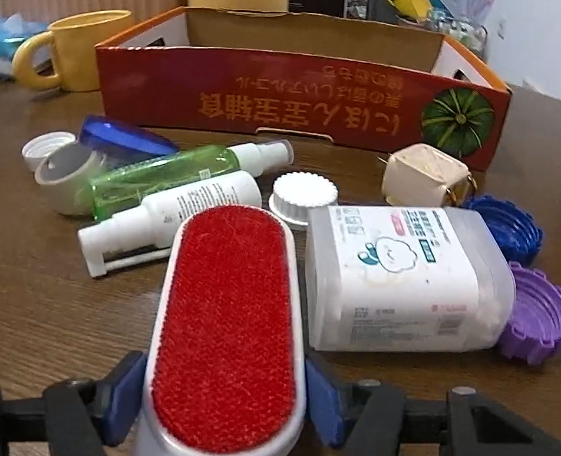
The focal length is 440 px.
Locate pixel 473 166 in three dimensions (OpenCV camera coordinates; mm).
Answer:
(155, -51, 326)

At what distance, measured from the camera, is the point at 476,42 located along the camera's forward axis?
69.71 inches

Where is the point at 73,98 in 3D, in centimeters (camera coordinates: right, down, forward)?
(-21.0, -13.8, 40.6)

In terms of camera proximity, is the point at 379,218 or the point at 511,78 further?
the point at 511,78

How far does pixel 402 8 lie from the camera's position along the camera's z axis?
2396 millimetres

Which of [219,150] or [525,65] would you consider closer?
[219,150]

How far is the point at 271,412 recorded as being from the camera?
4.44 inches

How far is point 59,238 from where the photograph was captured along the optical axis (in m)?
0.226

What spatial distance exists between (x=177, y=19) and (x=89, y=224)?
33.5 centimetres

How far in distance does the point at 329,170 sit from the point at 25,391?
0.768ft

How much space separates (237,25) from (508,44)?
1.518 m

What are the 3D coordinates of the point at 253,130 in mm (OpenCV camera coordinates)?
(-20, -76, 338)

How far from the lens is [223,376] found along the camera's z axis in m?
0.120

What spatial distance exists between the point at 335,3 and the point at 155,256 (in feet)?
15.278

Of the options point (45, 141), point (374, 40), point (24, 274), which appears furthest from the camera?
point (374, 40)

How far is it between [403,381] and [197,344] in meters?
0.091

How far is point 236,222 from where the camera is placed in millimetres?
179

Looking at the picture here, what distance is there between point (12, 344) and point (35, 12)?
574mm

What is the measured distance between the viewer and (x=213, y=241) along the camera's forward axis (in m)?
0.168

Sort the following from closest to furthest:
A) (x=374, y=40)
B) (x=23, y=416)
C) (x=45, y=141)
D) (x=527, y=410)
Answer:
(x=23, y=416) → (x=527, y=410) → (x=45, y=141) → (x=374, y=40)

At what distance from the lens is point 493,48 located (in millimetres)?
1701

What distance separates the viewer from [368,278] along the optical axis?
0.515ft

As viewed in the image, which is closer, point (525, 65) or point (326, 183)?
point (326, 183)
